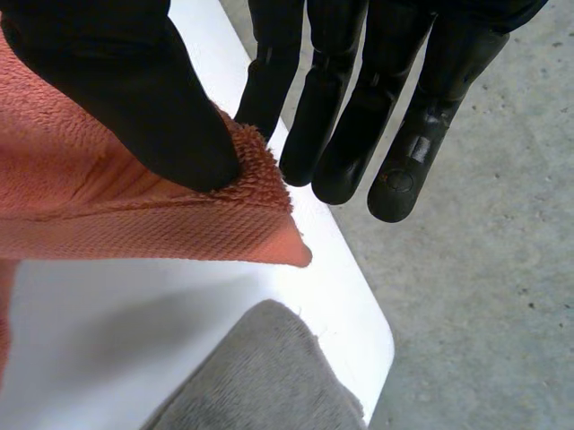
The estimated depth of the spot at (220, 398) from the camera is twenty-one centimetres.
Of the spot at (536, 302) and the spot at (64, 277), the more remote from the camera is the spot at (536, 302).
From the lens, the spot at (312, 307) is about forty-four centimetres away.
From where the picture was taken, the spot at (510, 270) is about fifty centimetres away.
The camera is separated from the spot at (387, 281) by fifty-nine centimetres.
